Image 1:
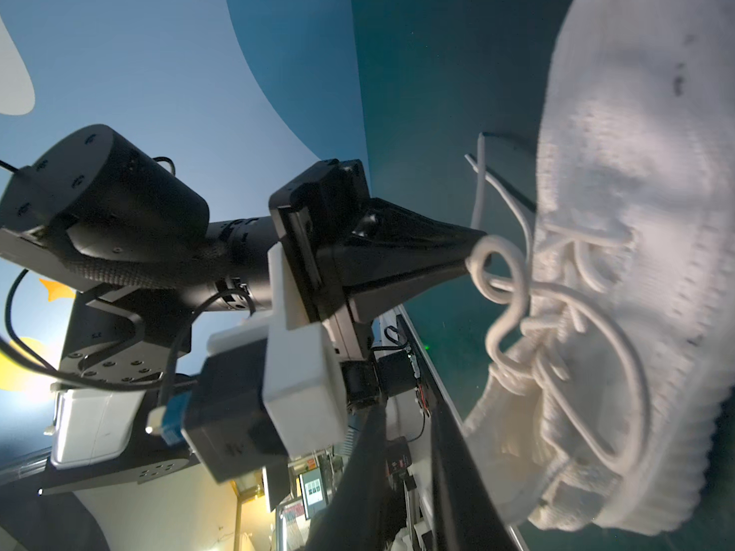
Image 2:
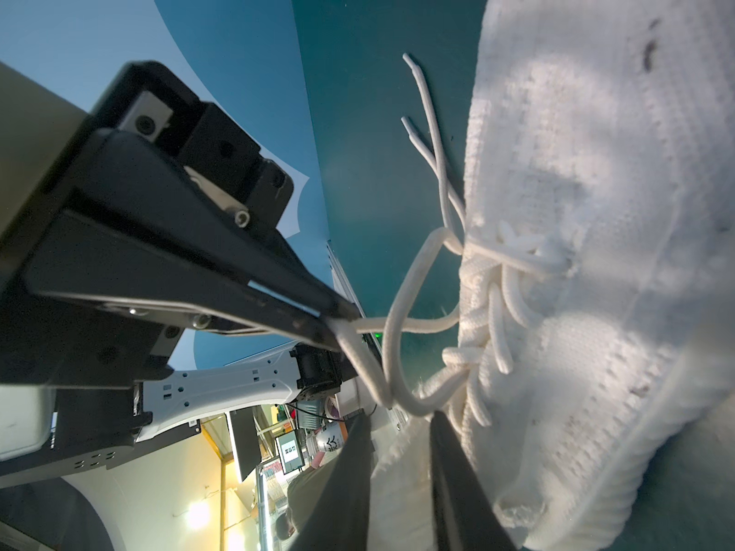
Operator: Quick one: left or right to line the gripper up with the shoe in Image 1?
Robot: right
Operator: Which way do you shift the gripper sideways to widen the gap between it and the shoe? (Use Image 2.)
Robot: left
